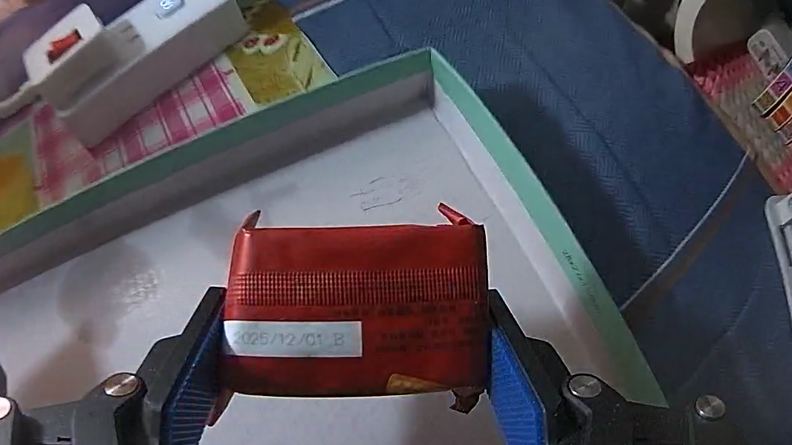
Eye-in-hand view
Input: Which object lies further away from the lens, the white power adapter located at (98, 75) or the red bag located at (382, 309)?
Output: white power adapter
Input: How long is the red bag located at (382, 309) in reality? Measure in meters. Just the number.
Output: 0.060
